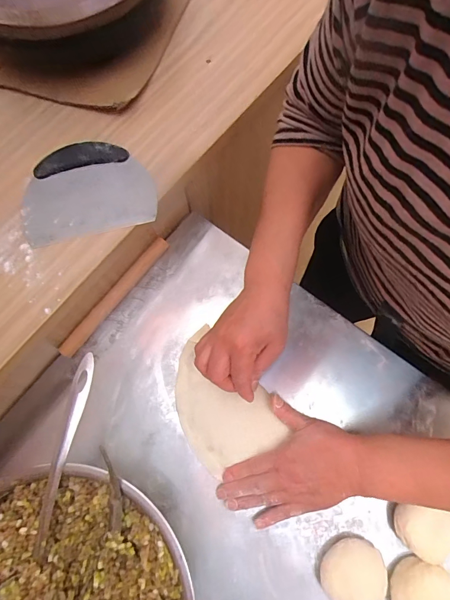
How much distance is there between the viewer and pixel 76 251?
1.307 ft

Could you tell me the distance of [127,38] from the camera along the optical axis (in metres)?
0.443

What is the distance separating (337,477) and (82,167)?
1.481 feet

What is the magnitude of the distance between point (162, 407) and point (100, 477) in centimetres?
10.9

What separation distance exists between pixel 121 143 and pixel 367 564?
557mm

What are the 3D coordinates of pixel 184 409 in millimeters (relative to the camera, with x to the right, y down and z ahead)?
(-50, 135, 431)

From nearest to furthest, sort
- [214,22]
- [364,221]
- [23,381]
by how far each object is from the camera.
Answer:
[364,221], [23,381], [214,22]

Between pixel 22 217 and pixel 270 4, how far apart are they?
0.471 metres

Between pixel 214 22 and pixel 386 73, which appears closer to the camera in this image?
pixel 386 73

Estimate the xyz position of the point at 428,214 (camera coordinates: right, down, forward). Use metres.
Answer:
(0.141, -0.059, 0.241)

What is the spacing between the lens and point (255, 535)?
1.284 ft

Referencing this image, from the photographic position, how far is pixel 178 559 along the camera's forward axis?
32.0 centimetres

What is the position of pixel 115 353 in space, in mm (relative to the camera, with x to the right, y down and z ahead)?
(-143, 70, 455)

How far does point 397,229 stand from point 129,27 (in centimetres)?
41.5

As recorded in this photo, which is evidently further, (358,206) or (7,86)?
(7,86)

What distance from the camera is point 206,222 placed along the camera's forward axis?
0.506 metres

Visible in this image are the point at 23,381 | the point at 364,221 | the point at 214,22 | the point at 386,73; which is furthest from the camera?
the point at 214,22

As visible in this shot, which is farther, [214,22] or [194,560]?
[214,22]

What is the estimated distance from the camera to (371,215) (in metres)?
0.283

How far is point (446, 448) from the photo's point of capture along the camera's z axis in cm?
31.9

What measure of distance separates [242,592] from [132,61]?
0.661m

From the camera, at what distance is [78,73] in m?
0.461

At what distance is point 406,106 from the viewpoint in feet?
0.733
